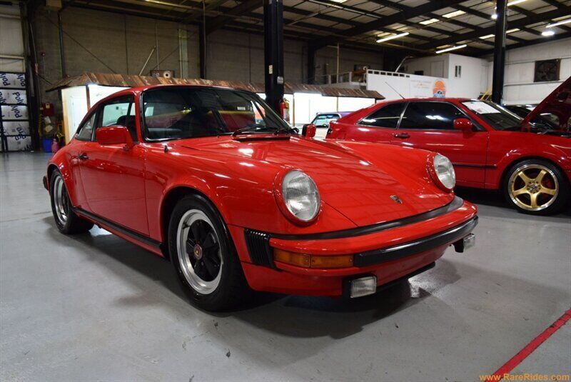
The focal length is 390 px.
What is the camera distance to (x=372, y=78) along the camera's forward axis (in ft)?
66.1

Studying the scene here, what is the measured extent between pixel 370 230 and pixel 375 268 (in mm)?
152

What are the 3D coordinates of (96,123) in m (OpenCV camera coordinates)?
(-1.47, -0.53, 3.04)

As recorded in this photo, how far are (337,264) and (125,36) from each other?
16698mm

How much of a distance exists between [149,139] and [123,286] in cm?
87

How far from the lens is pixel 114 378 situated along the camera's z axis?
4.73 ft

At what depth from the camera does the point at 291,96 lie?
1534 cm

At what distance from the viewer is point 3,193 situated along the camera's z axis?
5.25 m

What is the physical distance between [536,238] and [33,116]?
1535 centimetres

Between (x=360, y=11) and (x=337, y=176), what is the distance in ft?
56.1

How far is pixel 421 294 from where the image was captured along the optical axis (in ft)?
6.90

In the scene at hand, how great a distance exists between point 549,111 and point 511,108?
3.92 metres

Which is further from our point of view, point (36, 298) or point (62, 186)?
point (62, 186)

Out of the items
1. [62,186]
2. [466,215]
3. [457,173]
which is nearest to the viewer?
[466,215]

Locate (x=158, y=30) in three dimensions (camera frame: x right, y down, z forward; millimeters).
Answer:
(-5311, -6694, 16250)

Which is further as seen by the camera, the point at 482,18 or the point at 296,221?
the point at 482,18

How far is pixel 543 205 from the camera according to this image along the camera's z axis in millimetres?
3895

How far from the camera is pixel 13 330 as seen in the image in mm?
1802

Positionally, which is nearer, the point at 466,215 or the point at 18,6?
the point at 466,215

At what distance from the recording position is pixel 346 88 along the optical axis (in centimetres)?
1789

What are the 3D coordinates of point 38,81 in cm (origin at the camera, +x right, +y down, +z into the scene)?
(-860, -381, 1360)

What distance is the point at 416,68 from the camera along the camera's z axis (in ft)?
83.1

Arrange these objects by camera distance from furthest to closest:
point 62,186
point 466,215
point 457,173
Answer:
point 457,173
point 62,186
point 466,215
